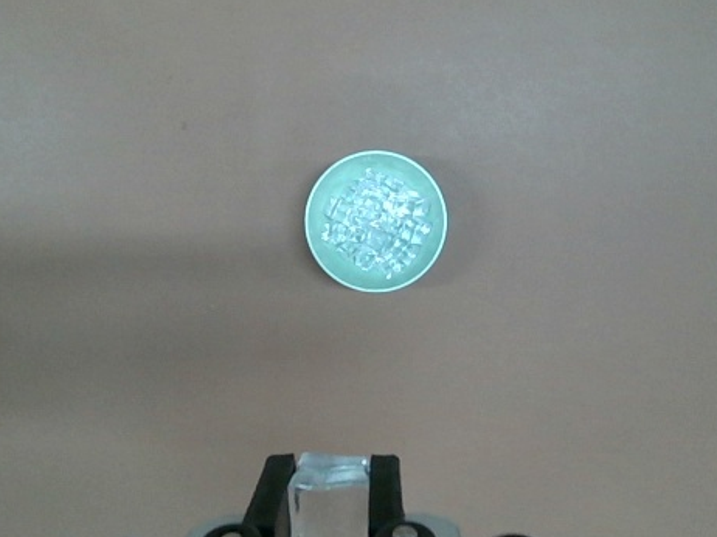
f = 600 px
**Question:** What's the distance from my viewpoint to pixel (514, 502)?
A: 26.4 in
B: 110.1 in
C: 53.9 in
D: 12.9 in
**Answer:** A: 26.4 in

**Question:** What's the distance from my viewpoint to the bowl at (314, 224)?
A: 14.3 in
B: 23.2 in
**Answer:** B: 23.2 in

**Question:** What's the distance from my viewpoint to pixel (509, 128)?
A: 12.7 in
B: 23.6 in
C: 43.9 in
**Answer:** B: 23.6 in

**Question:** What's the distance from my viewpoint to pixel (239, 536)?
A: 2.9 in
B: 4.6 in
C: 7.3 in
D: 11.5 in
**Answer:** B: 4.6 in

